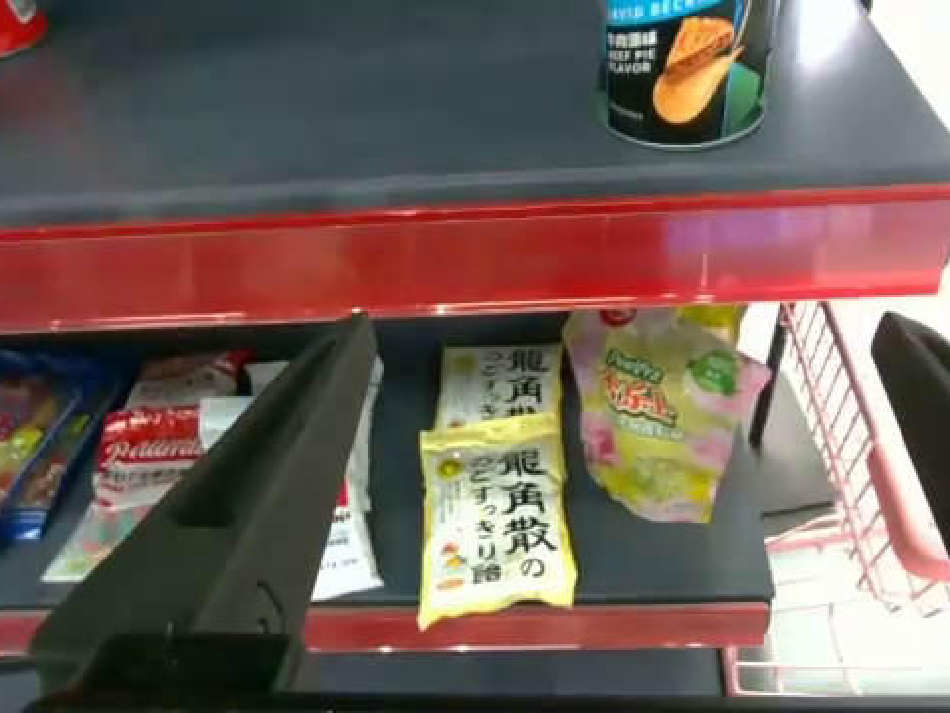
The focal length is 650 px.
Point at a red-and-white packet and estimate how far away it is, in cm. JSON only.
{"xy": [149, 446], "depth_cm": 64.1}
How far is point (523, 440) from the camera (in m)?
0.649
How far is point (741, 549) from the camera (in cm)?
59.6
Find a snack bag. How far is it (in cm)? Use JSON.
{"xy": [497, 561], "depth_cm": 56.8}
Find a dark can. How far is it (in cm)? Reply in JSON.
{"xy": [685, 52], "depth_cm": 21.7}
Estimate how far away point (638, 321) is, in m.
0.544
